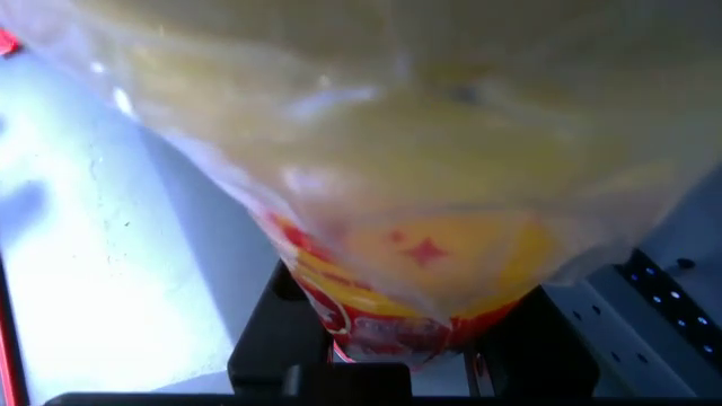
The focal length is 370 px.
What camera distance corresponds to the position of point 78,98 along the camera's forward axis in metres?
0.32

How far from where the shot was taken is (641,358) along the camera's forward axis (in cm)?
16.2

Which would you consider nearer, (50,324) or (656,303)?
(656,303)

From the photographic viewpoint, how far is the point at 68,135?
0.31 m

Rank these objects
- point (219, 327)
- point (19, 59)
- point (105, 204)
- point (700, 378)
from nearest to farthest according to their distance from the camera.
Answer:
point (700, 378) < point (219, 327) < point (105, 204) < point (19, 59)

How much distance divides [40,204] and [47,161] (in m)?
0.04

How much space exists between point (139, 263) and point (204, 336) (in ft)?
0.24

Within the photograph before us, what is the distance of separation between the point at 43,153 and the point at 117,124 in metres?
0.06

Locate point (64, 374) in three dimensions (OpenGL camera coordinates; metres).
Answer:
(-0.181, -0.106, -0.225)

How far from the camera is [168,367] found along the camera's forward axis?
0.22 m

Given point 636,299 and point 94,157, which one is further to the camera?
point 94,157

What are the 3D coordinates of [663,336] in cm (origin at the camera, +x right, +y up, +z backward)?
(12.6, -5.5, -15.1)

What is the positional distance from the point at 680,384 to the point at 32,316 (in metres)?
0.36

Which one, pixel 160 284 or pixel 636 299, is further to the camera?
pixel 160 284

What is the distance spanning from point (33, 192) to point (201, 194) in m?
0.14

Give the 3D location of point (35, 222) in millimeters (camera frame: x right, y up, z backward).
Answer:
(-241, -15, -272)

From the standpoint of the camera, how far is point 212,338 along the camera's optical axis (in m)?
0.22

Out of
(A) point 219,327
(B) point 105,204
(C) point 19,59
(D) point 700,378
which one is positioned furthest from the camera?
(C) point 19,59

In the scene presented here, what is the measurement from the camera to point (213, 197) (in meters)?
0.26

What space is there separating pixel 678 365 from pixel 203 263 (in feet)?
0.82

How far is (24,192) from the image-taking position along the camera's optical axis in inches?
11.22

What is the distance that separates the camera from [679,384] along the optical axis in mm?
147

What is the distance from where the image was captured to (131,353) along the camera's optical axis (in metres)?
0.23
